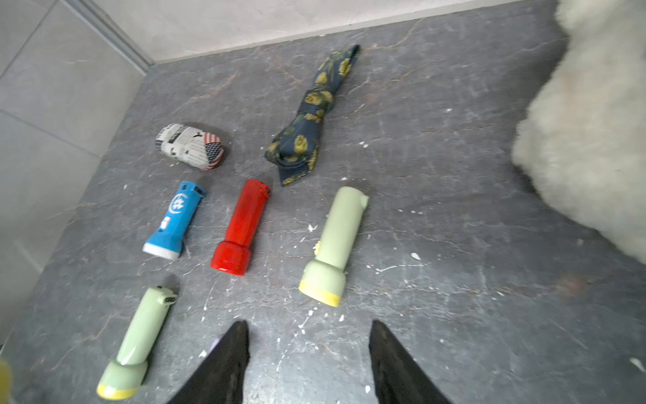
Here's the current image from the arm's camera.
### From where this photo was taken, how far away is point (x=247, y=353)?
7.4 cm.

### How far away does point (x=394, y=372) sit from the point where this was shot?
6.9 cm.

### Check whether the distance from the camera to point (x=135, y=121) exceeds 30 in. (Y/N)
N.

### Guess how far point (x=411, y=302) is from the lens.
22.8 cm.

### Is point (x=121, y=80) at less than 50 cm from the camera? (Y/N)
N.

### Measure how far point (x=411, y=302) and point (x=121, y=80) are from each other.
84.2 cm.

